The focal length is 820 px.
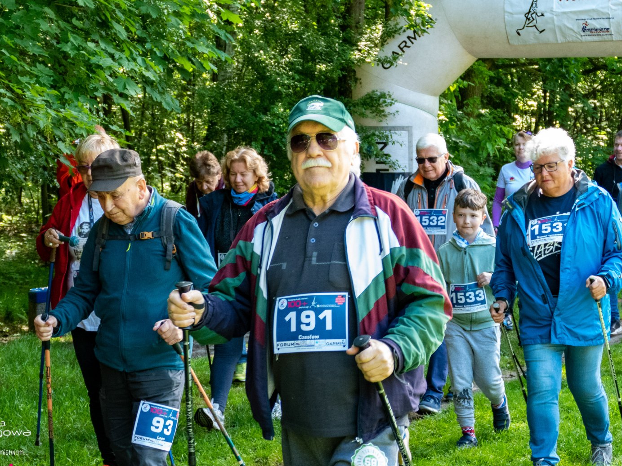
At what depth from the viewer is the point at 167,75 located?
8214 millimetres

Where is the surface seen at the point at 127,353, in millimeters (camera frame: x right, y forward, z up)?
(-921, 4195, -608)

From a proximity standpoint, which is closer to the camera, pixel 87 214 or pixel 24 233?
pixel 87 214

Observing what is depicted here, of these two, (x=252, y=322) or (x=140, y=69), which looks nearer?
(x=252, y=322)

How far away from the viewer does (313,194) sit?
3.08 m

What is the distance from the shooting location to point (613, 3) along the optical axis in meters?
9.19

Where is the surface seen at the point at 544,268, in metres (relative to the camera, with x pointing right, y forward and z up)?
(1.37, 4.79, -0.21)

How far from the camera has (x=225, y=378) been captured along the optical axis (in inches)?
255

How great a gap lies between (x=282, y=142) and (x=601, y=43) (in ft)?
13.1

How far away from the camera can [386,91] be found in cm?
1047

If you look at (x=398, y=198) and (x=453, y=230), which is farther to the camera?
(x=453, y=230)

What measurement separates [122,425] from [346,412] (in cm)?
183

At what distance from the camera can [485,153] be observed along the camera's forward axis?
41.4ft

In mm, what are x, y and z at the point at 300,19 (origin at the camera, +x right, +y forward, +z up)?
(-134, 10851, 2808)

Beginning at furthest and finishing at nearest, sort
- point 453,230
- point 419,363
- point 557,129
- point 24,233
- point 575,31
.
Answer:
point 24,233 → point 575,31 → point 453,230 → point 557,129 → point 419,363

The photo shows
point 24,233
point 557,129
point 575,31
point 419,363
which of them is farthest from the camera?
point 24,233

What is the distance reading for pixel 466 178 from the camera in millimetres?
6655

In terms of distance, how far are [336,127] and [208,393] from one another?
4.87m

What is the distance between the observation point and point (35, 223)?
18.8m

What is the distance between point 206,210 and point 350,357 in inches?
169

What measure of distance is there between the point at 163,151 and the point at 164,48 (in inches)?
375

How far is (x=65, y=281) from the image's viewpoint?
220 inches

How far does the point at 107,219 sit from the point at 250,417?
2.76 metres
